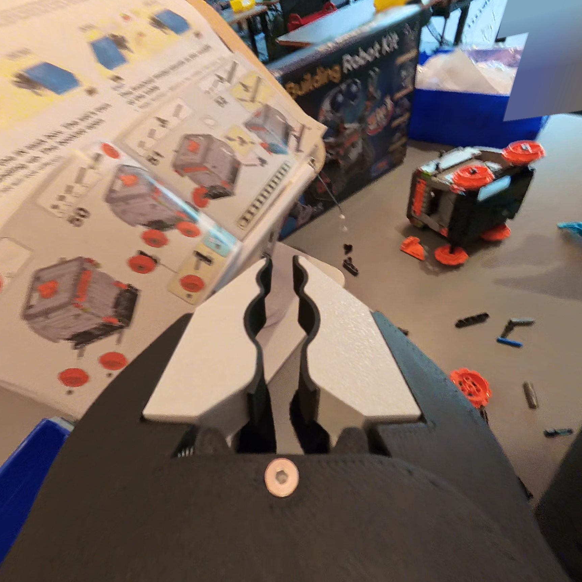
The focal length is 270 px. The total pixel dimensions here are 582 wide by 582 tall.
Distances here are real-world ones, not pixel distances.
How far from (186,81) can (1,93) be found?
137 millimetres

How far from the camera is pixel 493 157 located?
1.264ft

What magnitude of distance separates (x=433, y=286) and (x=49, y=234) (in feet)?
1.356

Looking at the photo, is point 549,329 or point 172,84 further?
point 549,329

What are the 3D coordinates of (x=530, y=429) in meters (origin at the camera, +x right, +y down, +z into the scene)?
(0.234, 0.136, 0.276)

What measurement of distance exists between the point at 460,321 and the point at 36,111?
17.67 inches

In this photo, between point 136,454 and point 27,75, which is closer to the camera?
point 136,454

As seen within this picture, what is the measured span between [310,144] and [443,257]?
243 millimetres

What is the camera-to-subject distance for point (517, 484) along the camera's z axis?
53mm

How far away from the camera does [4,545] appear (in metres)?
0.241

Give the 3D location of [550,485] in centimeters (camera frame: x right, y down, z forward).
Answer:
(22.8, 17.1, 24.8)

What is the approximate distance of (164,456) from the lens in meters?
0.055

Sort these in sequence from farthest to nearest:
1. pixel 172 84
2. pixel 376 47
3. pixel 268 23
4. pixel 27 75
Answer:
pixel 268 23 → pixel 376 47 → pixel 172 84 → pixel 27 75

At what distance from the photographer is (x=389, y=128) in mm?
483

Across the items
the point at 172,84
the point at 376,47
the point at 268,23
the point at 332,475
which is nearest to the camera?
the point at 332,475

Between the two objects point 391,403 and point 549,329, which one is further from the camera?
point 549,329

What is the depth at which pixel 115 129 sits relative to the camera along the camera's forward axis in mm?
209

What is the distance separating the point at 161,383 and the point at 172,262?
136 mm

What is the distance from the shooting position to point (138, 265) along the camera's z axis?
0.594 feet

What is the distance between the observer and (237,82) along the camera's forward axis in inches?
10.92

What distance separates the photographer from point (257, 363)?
0.249 feet

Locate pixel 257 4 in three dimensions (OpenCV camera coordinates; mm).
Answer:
(-450, -3765, 3529)

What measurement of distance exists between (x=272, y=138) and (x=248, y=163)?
0.050 metres
